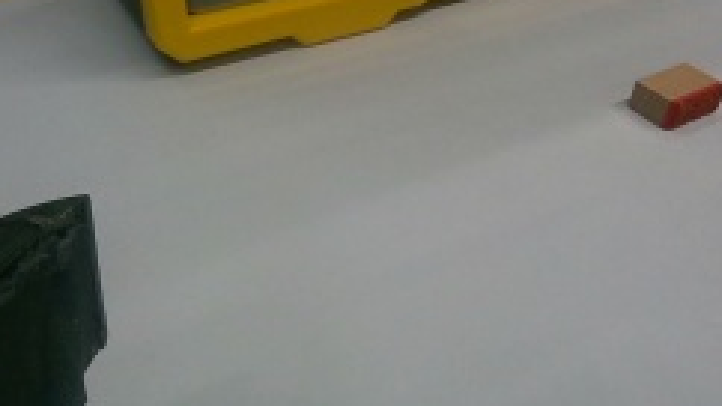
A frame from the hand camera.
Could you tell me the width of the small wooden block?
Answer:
~3.7 cm.
